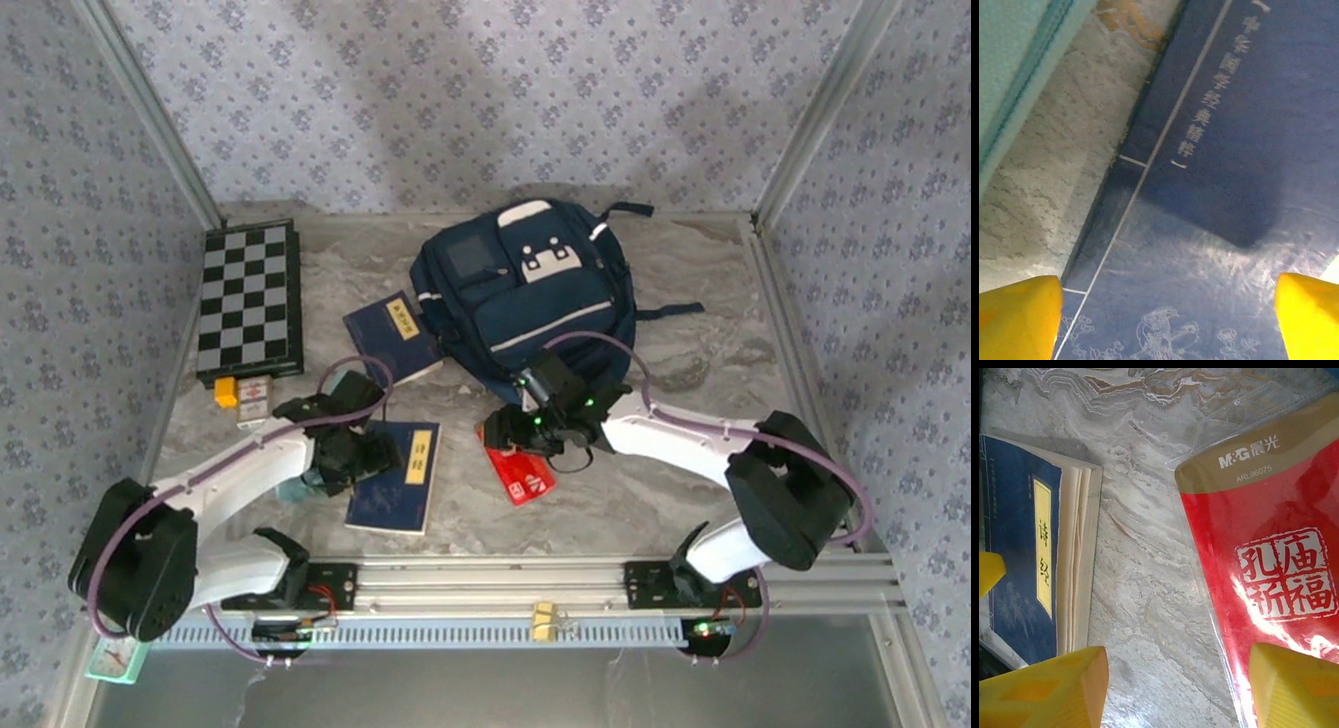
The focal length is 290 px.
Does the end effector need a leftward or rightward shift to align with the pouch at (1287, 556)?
Right.
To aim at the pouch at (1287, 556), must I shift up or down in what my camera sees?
Up.
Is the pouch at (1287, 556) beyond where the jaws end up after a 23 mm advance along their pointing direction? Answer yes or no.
Yes.
